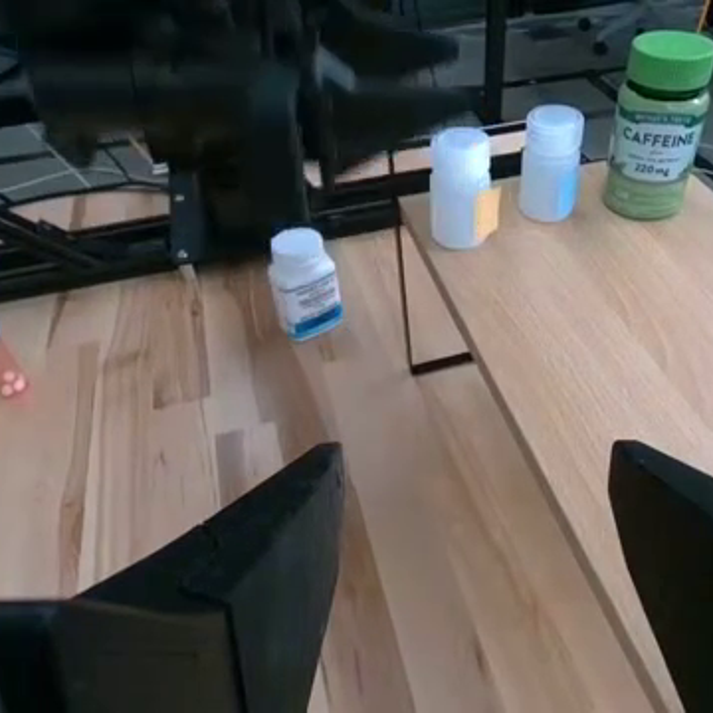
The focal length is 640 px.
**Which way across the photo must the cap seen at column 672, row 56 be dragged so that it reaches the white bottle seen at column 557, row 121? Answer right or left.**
left

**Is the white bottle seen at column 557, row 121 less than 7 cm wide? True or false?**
True.

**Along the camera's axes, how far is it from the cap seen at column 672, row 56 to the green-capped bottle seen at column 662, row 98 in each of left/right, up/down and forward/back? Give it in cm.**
left: 0.2; down: 1.8; forward: 1.0

